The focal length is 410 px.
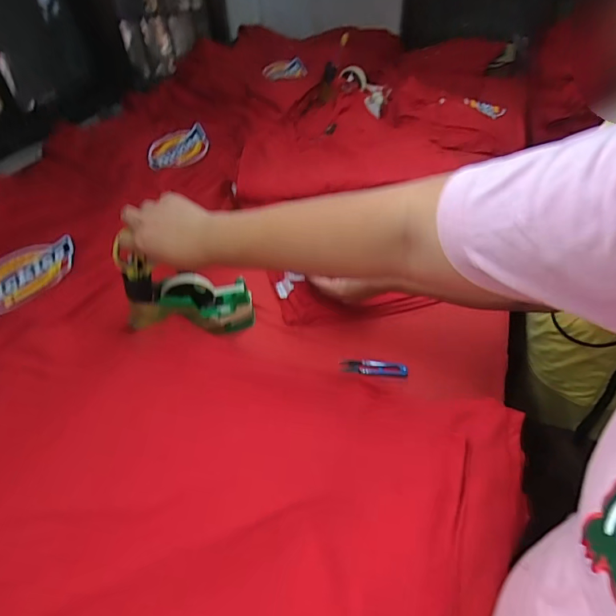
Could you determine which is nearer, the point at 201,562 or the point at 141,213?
the point at 201,562

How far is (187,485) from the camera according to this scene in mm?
480

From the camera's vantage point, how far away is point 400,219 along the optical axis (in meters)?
0.342

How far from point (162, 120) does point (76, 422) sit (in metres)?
0.920

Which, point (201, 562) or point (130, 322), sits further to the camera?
point (130, 322)

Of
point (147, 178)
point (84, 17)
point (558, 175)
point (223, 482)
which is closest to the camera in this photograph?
point (558, 175)

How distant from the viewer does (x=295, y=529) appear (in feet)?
1.461

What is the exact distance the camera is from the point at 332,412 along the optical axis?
546 millimetres

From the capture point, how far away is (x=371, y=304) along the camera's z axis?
2.392ft

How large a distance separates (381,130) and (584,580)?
115.9 cm

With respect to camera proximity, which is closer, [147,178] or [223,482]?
[223,482]

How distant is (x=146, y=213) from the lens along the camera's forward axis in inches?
19.55

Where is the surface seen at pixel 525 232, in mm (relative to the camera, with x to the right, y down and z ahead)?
(132, -46, 253)

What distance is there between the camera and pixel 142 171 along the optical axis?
98.5 cm

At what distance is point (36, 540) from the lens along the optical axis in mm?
439

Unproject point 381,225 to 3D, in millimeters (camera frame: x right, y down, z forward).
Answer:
(62, -70, 352)

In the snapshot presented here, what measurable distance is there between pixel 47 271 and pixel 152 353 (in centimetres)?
32.3

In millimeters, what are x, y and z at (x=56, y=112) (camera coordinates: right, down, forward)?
(-926, -720, 1529)

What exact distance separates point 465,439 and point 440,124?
3.233ft

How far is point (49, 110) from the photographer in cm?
151.6

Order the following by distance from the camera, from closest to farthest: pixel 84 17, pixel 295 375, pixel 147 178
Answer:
pixel 295 375
pixel 147 178
pixel 84 17

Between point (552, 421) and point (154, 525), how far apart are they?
830 millimetres

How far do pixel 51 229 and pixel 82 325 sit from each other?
317mm
